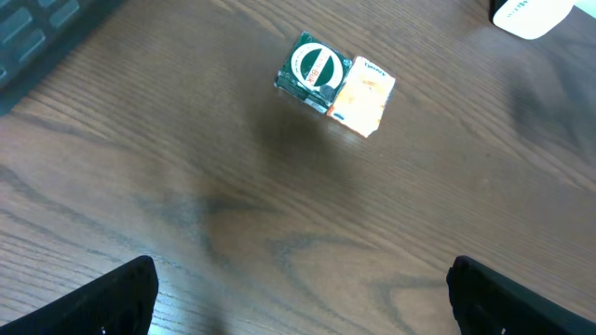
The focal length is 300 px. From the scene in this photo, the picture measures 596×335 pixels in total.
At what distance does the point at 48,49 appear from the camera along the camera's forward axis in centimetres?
23.7

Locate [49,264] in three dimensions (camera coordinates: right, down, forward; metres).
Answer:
(-0.188, 0.073, 0.225)

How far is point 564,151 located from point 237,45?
1.553 ft

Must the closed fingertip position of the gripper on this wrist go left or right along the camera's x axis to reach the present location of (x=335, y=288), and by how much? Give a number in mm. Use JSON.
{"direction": "right", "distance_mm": 35}

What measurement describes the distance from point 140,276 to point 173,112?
22.1 cm

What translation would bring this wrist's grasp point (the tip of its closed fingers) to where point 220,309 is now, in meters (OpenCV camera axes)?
(-0.066, 0.085, 0.157)

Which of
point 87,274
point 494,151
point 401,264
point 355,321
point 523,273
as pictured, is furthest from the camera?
point 494,151

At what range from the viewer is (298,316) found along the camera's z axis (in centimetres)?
26.9

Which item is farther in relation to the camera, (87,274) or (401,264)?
(401,264)

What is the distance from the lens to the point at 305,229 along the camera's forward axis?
291 mm

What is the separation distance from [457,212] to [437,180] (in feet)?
0.145

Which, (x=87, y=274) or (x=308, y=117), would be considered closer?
(x=87, y=274)

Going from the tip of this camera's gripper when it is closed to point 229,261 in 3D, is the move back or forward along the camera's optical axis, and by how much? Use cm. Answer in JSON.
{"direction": "forward", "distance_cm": 16.8}

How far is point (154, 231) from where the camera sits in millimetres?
252

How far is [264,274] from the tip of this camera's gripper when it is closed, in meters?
0.187

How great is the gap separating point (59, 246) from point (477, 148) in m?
0.445

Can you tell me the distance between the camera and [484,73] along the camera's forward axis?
1.373 feet

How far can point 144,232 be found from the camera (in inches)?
9.81

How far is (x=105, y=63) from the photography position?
0.895ft

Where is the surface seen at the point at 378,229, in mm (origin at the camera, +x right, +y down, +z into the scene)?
(81, 63, 313)

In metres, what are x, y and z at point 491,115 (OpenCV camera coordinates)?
(0.257, -0.071, 0.403)

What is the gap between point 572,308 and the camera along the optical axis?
36.3cm

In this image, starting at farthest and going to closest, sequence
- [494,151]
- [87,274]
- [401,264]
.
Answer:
[494,151] → [401,264] → [87,274]

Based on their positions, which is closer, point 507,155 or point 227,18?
point 227,18

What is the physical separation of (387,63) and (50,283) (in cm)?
39.3

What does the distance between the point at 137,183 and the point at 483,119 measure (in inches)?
16.29

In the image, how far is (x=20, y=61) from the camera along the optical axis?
21.8 cm
